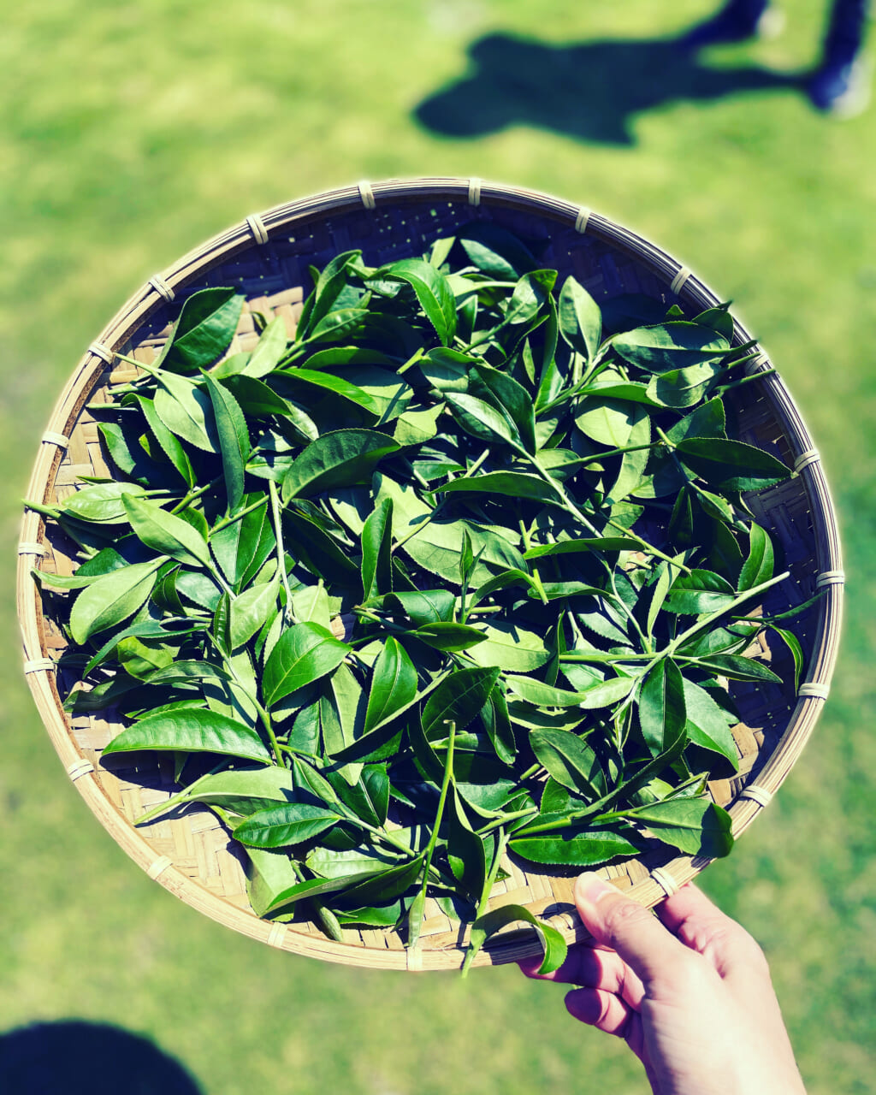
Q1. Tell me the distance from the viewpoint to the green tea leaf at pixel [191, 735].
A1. It's about 444 millimeters away.

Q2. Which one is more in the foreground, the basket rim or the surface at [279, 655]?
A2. I'd say the surface at [279, 655].

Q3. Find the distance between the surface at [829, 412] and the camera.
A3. 791 millimeters, roughly.

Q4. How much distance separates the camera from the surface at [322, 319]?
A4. Maybe 498 millimeters.

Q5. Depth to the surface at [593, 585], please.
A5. About 489 millimeters from the camera.

